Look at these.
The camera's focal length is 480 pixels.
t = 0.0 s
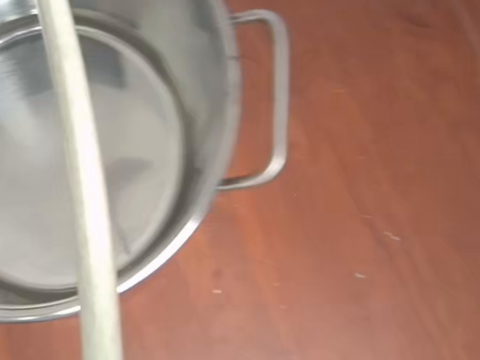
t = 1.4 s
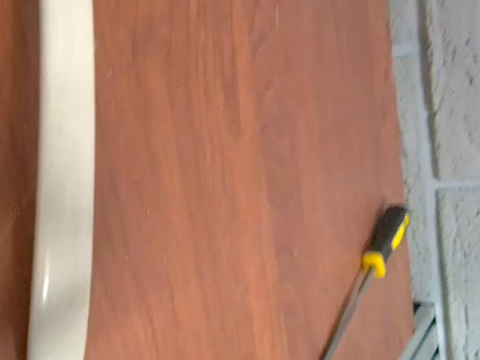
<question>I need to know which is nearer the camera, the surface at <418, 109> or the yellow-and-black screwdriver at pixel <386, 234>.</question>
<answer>the yellow-and-black screwdriver at pixel <386, 234></answer>
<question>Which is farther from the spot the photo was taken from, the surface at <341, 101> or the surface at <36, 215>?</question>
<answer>the surface at <341, 101></answer>
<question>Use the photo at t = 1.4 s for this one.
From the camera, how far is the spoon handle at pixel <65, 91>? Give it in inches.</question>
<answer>about 4.6 inches</answer>
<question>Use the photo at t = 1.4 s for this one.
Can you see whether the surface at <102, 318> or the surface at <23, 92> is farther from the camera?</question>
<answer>the surface at <102, 318></answer>
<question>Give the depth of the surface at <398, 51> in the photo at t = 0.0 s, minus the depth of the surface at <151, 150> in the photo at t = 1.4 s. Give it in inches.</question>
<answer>13.8 inches</answer>
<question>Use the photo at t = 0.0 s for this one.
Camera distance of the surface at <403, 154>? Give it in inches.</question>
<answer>about 19.8 inches</answer>
